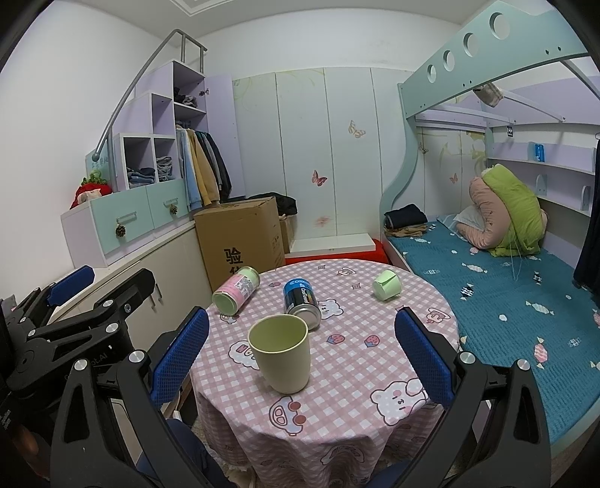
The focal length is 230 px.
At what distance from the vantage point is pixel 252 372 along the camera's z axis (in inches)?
13.33

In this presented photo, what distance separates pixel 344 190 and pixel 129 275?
1631 mm

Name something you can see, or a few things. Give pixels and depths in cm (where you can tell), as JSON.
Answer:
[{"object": "cardboard box", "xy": [240, 240], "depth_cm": 128.2}, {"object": "small green paper cup", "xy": [386, 285], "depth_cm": 46.5}, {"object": "blue can", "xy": [302, 302], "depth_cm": 41.6}, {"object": "bed", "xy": [506, 300]}, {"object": "pink can", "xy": [236, 293], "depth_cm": 50.1}]

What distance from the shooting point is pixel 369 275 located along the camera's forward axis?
61.4cm

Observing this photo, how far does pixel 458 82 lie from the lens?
28.22 inches

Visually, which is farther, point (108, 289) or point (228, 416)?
point (108, 289)

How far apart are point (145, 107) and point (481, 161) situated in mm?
2707

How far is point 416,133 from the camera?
5.236ft

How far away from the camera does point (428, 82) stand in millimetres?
1003

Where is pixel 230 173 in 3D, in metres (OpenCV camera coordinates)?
(-0.577, -0.579, 1.802)

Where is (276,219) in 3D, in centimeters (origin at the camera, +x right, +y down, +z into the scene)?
(-15.2, -15.8, 149.0)

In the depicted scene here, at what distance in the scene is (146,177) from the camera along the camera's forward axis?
1002mm

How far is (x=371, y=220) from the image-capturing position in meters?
1.915

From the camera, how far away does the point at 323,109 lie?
1644mm

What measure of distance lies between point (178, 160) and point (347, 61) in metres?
1.566

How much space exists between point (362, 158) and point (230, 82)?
129.0cm

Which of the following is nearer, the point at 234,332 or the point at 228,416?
the point at 228,416

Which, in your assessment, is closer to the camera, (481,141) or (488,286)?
(488,286)
